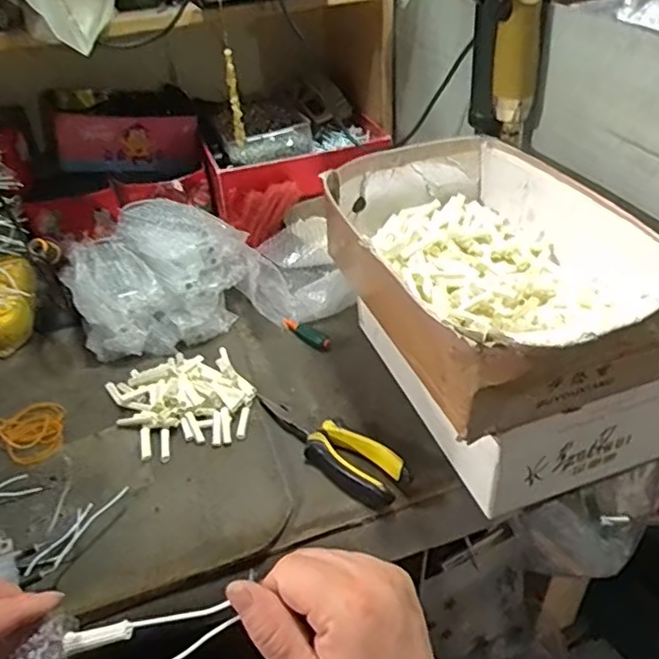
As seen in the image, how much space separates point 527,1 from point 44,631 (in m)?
0.585

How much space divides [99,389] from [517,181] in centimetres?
47.2

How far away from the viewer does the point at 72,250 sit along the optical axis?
708mm

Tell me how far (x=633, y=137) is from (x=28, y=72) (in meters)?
0.667

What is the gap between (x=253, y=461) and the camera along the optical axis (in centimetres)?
56.0

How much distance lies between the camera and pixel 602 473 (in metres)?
0.514

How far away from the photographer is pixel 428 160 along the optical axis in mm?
620

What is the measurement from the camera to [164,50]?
91.4 cm

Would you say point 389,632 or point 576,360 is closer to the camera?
point 389,632

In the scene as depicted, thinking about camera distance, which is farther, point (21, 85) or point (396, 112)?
point (396, 112)

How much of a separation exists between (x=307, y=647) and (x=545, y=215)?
433 millimetres

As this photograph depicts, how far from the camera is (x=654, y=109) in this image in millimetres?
464

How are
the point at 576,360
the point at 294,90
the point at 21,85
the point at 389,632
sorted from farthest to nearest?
the point at 294,90, the point at 21,85, the point at 576,360, the point at 389,632

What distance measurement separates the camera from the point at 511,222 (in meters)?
0.613

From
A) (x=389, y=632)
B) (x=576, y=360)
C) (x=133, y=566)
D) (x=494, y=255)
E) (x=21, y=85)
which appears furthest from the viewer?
(x=21, y=85)

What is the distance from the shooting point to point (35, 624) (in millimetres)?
319

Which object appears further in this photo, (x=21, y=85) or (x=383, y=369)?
(x=21, y=85)

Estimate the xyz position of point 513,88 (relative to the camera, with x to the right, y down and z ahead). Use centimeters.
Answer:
(17.4, -22.8, 57.9)

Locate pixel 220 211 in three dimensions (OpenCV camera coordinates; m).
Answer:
(-0.150, -0.163, 0.843)

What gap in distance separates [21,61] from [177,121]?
0.700 feet

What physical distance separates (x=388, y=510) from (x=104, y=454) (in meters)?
0.269

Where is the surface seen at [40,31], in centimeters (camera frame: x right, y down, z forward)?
(-30.4, -31.4, 64.4)

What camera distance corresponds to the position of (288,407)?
59.5 cm
